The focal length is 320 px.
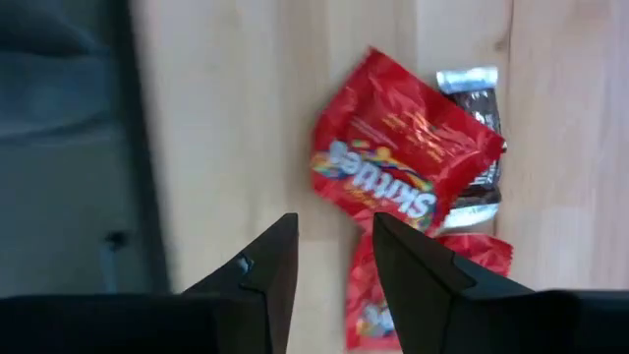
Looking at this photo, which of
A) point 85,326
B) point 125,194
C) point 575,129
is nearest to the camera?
point 85,326

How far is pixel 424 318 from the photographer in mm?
72

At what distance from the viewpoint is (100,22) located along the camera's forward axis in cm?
16.8

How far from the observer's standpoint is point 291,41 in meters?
0.163

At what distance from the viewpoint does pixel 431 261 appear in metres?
0.072

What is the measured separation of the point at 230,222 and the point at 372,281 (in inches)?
3.34

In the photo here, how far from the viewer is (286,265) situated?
76 mm

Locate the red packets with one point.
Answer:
[403,161]

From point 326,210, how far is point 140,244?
0.112 meters

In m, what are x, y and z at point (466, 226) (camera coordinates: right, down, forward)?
(0.081, 0.027, 0.169)

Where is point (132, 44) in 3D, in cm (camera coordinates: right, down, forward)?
(-9.7, -7.0, 16.9)

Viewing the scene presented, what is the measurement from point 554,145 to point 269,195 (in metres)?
0.150

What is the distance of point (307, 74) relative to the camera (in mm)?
165

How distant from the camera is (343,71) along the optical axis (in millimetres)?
163

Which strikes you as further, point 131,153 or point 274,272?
point 131,153

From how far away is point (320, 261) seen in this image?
0.181 meters

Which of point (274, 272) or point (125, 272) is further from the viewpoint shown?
point (125, 272)

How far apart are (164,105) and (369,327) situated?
0.543 ft
